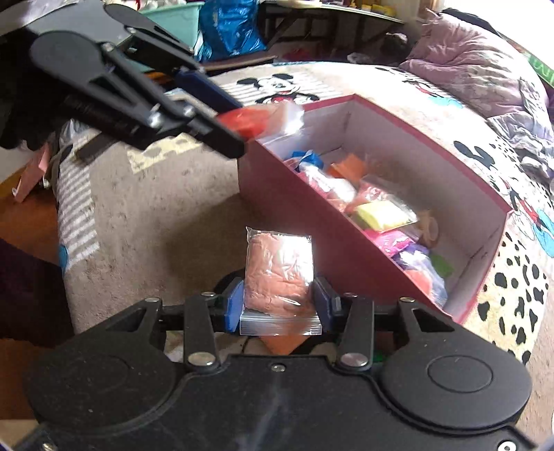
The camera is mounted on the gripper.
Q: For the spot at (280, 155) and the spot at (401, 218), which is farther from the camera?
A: the spot at (280, 155)
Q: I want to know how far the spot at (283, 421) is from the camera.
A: 1.5 in
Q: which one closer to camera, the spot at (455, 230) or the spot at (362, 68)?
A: the spot at (455, 230)
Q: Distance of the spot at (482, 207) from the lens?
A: 9.7 in
